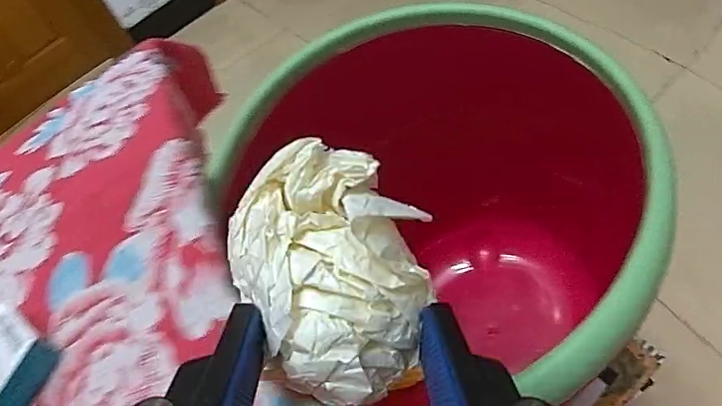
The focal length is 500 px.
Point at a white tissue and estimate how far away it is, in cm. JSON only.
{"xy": [321, 258], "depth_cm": 11.0}
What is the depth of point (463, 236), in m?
0.444
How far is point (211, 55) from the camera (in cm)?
154.8
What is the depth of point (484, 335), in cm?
40.2
